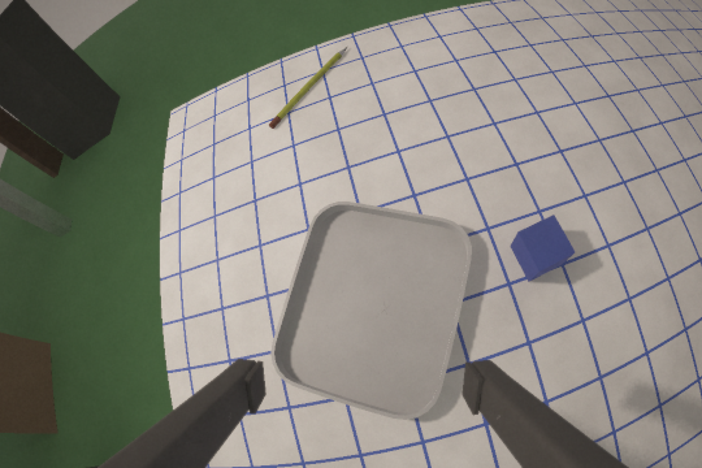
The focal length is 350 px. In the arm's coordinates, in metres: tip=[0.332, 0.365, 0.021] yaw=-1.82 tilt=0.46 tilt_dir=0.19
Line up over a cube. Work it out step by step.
Cube: at (541, 247)
Where the gripper would land: (398, 372)
Gap right in the image ≈ 0.103 m
Gap up in the image ≈ 0.076 m
Image right, in the arm's axes = (cos(yaw), sin(yaw)) = (cos(-1.82), sin(-1.82)) = (-0.247, -0.969)
Image up, in the arm's axes = (-sin(yaw), cos(yaw)) = (0.969, -0.247)
Move = gap right · image right + gap up · image up = 0.103 · (-0.247, -0.969) + 0.076 · (0.969, -0.247) = (0.048, -0.119) m
Target = tip + move = (0.332, 0.365) + (0.048, -0.119) = (0.380, 0.246) m
Length of the move = √(0.048² + (-0.119)²) = 0.128 m
Lined up before moving (within 0.02 m)? 0.128 ≥ 0.02, so no
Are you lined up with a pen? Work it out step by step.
Pen: at (306, 89)
Where the gripper would land: (398, 372)
Gap right in the image ≈ -0.088 m
Gap up in the image ≈ 0.273 m
Image right, in the arm's axes = (cos(yaw), sin(yaw)) = (cos(-1.82), sin(-1.82)) = (-0.247, -0.969)
Image up, in the arm's axes = (-sin(yaw), cos(yaw)) = (0.969, -0.247)
Move = gap right · image right + gap up · image up = -0.088 · (-0.247, -0.969) + 0.273 · (0.969, -0.247) = (0.286, 0.018) m
Target = tip + move = (0.332, 0.365) + (0.286, 0.018) = (0.618, 0.383) m
Length of the move = √(0.286² + 0.018²) = 0.287 m
Lined up (within 0.02 m)? 0.287 ≥ 0.02, so no
